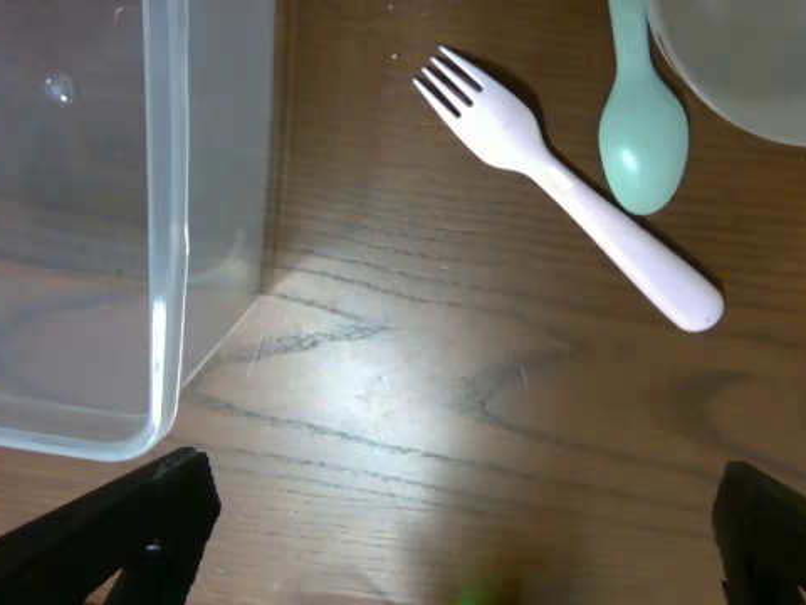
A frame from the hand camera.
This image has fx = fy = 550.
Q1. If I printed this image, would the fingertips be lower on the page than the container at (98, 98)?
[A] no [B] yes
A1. B

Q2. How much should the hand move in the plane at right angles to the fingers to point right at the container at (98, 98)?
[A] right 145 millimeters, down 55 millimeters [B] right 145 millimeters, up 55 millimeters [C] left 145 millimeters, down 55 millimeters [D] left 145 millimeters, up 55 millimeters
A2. D

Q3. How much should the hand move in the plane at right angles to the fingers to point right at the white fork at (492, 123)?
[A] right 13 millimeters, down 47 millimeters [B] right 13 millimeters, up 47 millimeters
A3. B

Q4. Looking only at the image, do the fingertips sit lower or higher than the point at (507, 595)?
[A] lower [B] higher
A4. B

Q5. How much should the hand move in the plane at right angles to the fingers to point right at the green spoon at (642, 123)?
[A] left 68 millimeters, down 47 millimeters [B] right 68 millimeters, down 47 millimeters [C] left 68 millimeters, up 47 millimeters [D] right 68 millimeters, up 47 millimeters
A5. D

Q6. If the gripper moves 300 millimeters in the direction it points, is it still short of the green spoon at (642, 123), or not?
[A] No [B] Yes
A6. A

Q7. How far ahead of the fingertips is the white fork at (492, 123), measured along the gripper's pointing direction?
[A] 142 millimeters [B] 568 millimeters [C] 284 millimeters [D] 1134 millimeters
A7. A

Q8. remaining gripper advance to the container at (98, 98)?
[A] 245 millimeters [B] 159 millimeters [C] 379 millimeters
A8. B

